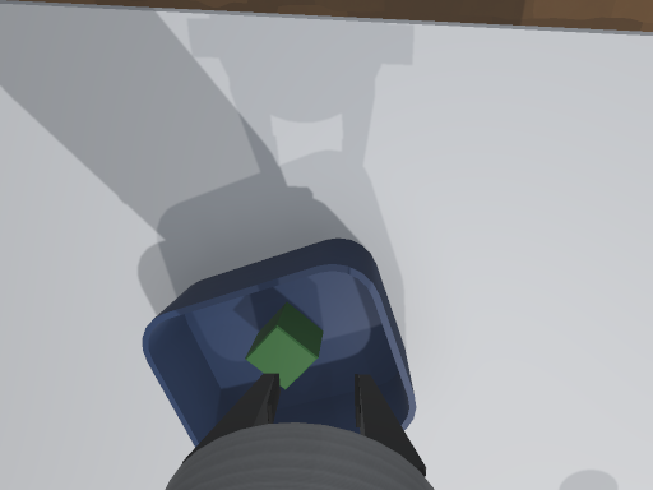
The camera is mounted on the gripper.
Question: What's the as-the-crow-flies distance from the tray located at (x=227, y=331) to the block located at (x=286, y=345), in inches?
Answer: 2.0

Question: How far apart, point to point, are the surface at (x=541, y=355) and the surface at (x=593, y=165), in inches?
Answer: 4.1

Question: Depth estimate for the block located at (x=286, y=345), please. Answer in inches.
Answer: 7.0

Question: Next: the tray located at (x=227, y=331) or the surface at (x=473, y=216), which is closer to the camera?
Answer: surface at (x=473, y=216)

Question: dist the surface at (x=319, y=78) to the surface at (x=135, y=181), in inches?
Answer: 4.4

Question: Find the depth of the surface at (x=593, y=165). Answer in inches.
Answer: 6.6

Question: What is the distance between the camera and the surface at (x=135, y=181), in inches?
Answer: 7.5

